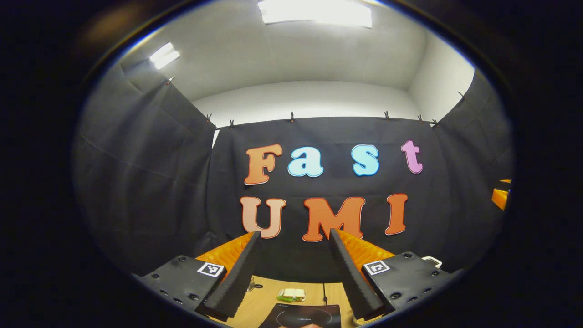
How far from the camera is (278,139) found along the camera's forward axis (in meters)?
1.039

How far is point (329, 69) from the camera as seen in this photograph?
6.118 ft

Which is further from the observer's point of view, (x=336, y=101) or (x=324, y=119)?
(x=336, y=101)

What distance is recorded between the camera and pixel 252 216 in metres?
0.819

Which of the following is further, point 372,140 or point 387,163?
point 372,140

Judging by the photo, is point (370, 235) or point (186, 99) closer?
point (370, 235)

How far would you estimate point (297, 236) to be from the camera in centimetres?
72.9

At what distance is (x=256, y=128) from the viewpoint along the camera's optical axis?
1141mm

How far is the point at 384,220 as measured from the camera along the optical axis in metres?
0.638

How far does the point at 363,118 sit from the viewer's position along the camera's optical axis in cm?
99.1

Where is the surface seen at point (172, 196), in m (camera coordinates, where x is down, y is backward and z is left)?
(0.193, -0.580, 0.661)

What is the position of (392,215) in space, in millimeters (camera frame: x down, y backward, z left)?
(325, -632, -583)

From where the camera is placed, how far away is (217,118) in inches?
81.01

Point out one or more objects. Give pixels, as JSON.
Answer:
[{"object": "induction cooktop", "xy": [303, 315]}]

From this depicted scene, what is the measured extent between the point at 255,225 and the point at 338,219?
0.492 m

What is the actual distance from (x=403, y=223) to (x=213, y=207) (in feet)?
4.031

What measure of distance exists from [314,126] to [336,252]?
3.374 feet

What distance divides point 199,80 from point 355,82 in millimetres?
2972
